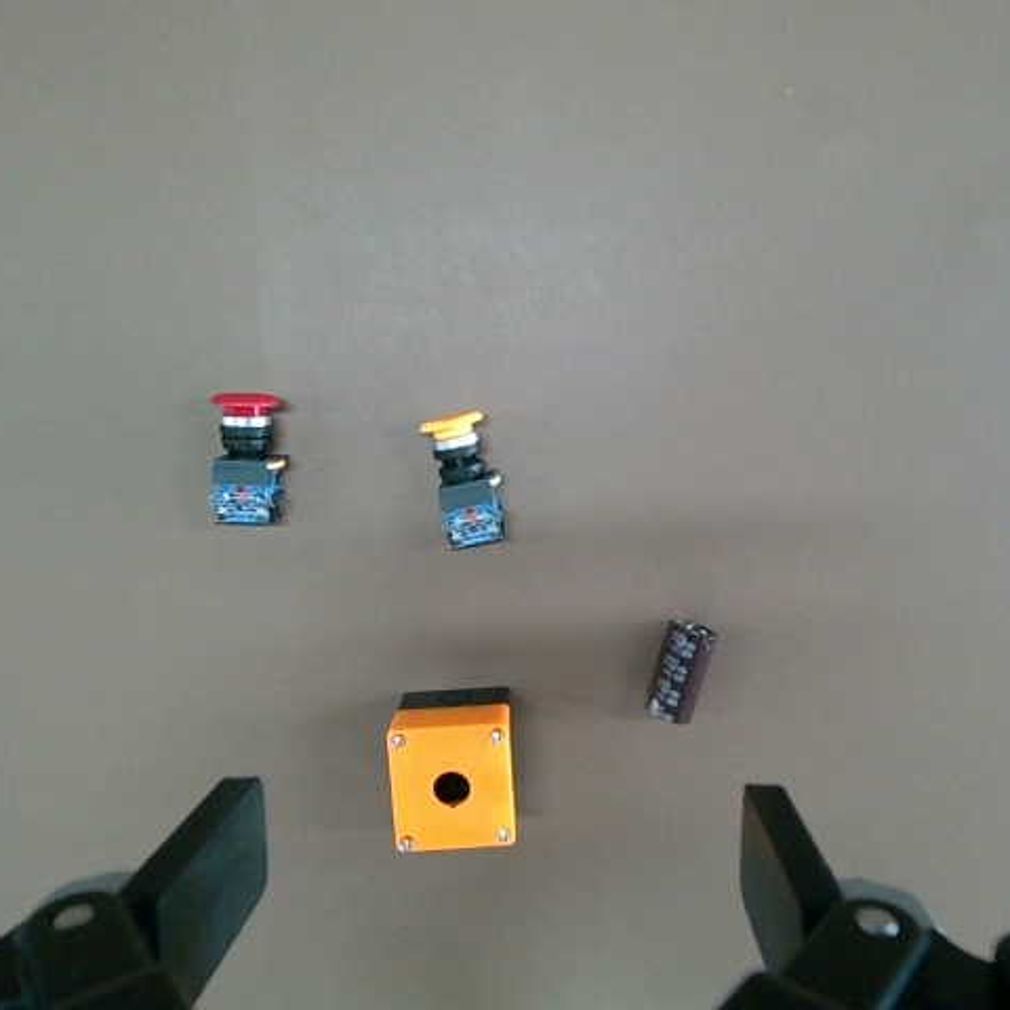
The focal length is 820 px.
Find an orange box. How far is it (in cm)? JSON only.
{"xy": [449, 737], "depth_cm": 47.7}
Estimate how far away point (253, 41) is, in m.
0.471
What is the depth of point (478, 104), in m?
0.482
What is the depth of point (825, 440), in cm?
52.3
